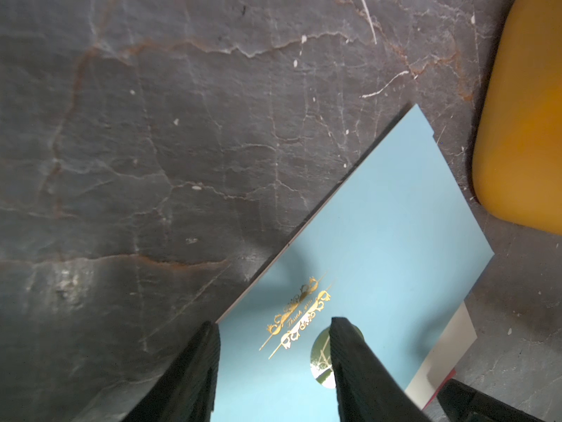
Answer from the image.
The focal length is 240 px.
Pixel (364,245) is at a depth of 12.7 centimetres.
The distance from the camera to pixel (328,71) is 10.0 centimetres.
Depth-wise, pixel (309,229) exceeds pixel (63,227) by 3.9 centimetres.
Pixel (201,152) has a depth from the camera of 8.4 centimetres.
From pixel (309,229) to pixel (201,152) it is 5.7 centimetres.
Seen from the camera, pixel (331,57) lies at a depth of 10.0 centimetres.
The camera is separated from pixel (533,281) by 23.2 centimetres.
